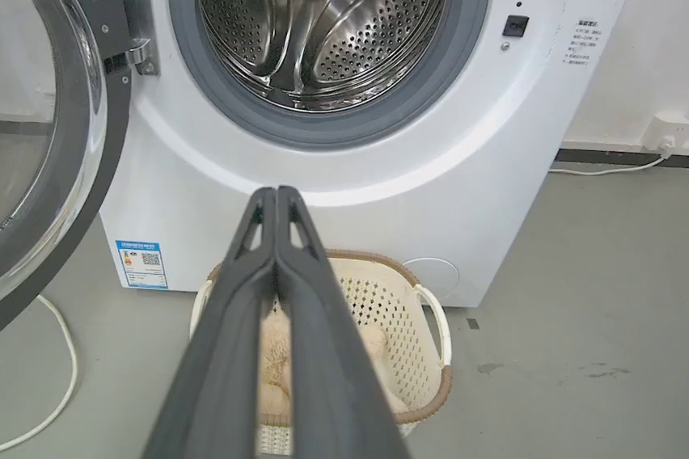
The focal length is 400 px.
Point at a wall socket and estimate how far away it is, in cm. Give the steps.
Location: (672, 126)
Edges: (656, 150), (679, 112)
Size in pixels = sqrt((679 - 656)**2 + (150 - 112)**2) = 44 px
True size ~ 12.0 cm
Distance = focal length * true size / size in pixels = 400 * 12.0 / 44 = 109.1 cm
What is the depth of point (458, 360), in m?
0.61
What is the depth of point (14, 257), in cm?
30.1
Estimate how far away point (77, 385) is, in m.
0.56
